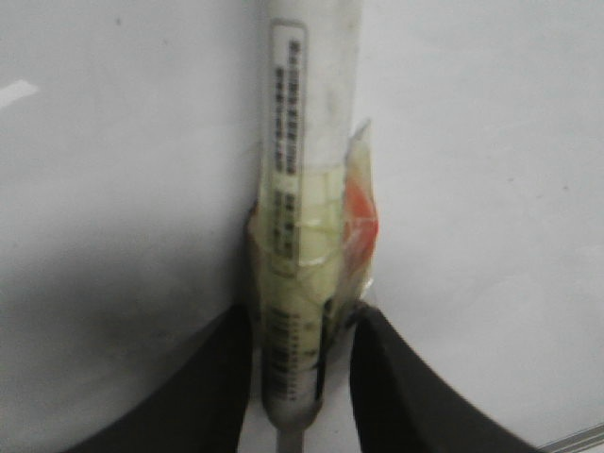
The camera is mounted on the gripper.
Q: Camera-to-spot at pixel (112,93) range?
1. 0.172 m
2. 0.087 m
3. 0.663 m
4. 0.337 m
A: 2. 0.087 m
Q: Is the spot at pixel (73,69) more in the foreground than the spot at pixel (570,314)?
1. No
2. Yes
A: 2. Yes
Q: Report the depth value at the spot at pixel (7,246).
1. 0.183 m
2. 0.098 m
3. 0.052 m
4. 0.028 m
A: 2. 0.098 m
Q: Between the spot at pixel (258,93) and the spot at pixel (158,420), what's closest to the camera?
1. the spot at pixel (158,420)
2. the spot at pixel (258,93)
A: 1. the spot at pixel (158,420)
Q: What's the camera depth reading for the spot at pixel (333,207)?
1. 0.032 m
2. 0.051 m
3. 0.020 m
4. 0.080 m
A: 4. 0.080 m
